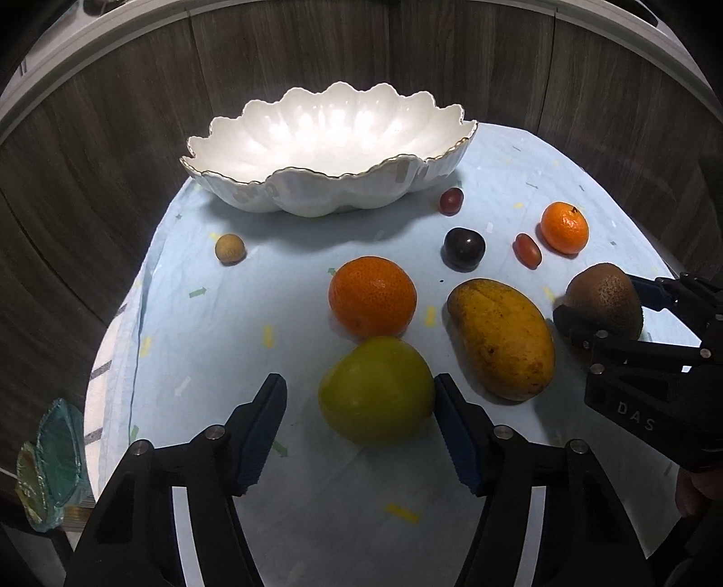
Seen from the camera, does the smooth green fruit at [377, 396] appear closer or farther than the big white bowl at [342, 147]?
Closer.
To head to the big white bowl at [342, 147], should the smooth green fruit at [377, 396] move down or up in the image?
Up.
Is the 0.99 inches finger gap wide enough to fit the smooth green fruit at [377, 396]?
No.
